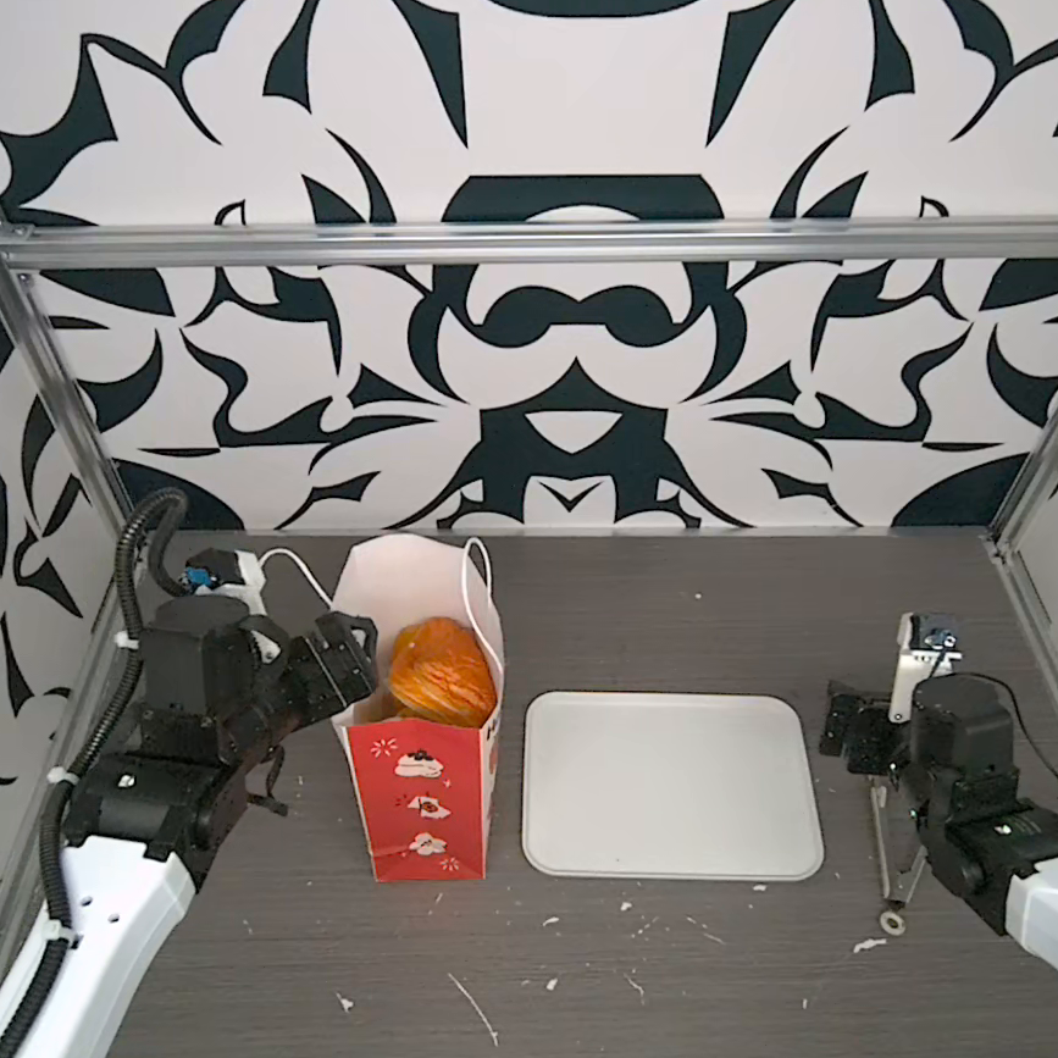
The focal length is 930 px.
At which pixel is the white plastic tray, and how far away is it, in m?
(616, 785), 0.985 m
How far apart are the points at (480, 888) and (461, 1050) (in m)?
0.15
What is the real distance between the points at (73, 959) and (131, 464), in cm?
88.5
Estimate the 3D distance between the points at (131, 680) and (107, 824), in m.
0.09
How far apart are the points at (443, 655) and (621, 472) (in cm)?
47.1
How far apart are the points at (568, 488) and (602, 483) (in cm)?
4.6
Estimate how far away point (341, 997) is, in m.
0.86
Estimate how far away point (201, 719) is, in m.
0.56
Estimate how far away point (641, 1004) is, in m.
0.85
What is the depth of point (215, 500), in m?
1.24
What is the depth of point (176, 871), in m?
0.51
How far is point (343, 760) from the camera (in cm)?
75.2
